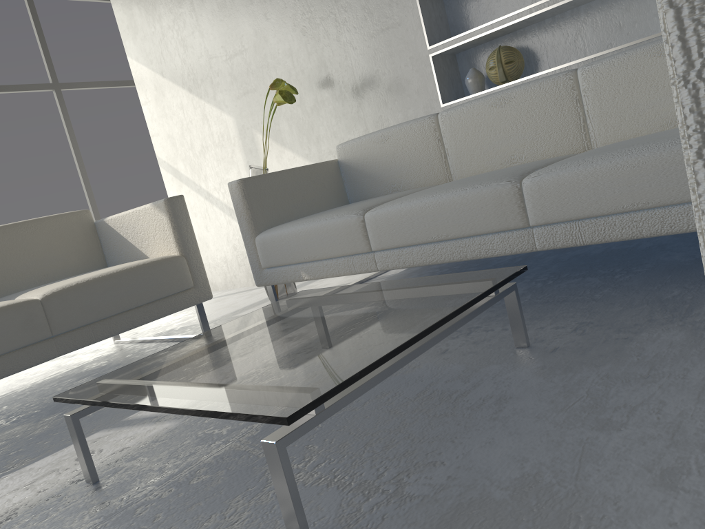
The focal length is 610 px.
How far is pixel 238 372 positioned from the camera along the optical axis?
109 centimetres

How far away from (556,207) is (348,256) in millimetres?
779

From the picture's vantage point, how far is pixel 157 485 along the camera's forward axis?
117cm

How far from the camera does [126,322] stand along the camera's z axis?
7.25ft

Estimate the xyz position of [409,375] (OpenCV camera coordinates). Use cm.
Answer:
(13, 26, 143)

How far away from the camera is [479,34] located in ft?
8.17

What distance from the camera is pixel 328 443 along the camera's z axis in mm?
1161

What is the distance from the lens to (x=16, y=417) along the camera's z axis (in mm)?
2002

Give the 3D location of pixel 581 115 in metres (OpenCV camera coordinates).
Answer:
(0.79, -0.51, 2.10)

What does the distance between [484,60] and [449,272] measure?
3.19 ft

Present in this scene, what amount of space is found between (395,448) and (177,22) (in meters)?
3.29

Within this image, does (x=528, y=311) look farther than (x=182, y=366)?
Yes

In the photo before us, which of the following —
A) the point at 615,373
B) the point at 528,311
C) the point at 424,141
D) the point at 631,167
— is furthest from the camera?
the point at 424,141

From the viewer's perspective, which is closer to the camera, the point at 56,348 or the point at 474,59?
the point at 56,348

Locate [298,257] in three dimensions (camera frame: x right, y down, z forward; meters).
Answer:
(-0.20, -0.03, 2.27)

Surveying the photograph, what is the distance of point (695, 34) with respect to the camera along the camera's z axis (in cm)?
33

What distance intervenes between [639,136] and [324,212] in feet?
3.67

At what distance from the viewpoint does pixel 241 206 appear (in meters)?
2.43

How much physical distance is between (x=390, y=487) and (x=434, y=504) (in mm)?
96

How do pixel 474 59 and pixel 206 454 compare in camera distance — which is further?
pixel 474 59

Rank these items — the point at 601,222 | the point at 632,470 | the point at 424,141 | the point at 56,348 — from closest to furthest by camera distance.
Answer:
the point at 632,470, the point at 601,222, the point at 56,348, the point at 424,141

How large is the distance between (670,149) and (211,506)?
1246 millimetres

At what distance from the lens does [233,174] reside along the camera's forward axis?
144 inches
